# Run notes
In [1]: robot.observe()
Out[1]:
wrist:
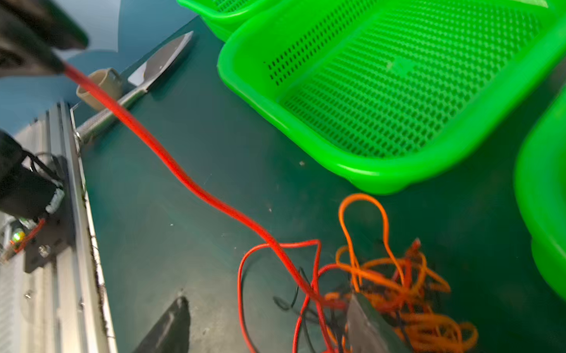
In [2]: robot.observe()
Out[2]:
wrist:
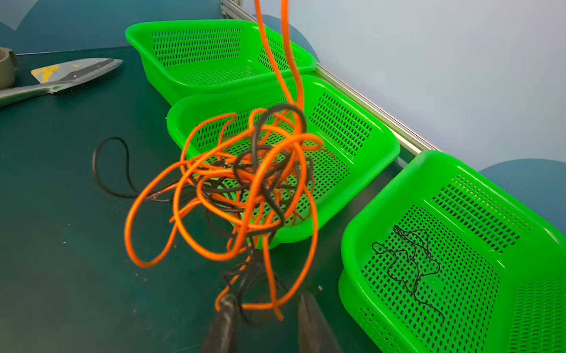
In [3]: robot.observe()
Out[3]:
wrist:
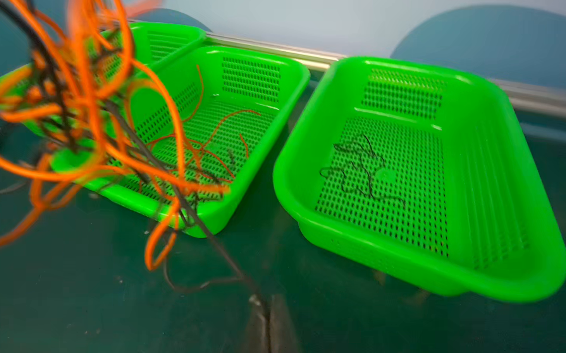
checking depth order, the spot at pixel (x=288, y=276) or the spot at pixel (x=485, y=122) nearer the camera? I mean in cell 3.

the spot at pixel (x=288, y=276)

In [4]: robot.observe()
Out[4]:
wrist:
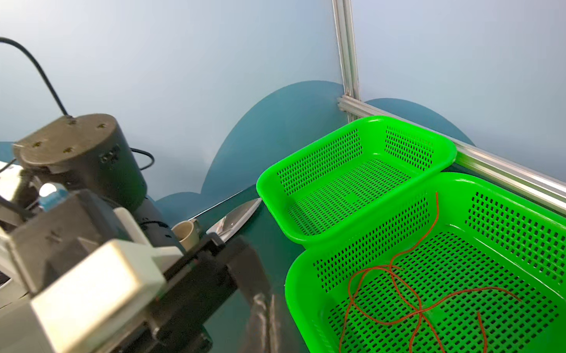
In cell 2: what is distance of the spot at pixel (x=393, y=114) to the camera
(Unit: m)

about 0.635 meters

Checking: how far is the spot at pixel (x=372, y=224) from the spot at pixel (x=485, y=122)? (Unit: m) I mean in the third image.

about 0.230 meters

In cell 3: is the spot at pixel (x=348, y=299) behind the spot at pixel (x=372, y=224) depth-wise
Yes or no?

no

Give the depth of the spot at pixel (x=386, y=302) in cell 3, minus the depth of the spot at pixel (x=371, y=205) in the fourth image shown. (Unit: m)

-0.160 meters

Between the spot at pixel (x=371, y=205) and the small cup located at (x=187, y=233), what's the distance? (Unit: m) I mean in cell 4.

about 0.434 meters

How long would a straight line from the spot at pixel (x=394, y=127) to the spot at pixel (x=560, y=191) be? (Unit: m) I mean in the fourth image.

about 0.294 meters

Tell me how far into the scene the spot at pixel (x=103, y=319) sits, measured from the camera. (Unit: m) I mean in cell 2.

about 0.268 meters

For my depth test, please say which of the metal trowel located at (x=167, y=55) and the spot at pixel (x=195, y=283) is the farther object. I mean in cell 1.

the metal trowel located at (x=167, y=55)

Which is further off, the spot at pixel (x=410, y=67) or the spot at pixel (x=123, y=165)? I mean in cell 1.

the spot at pixel (x=123, y=165)

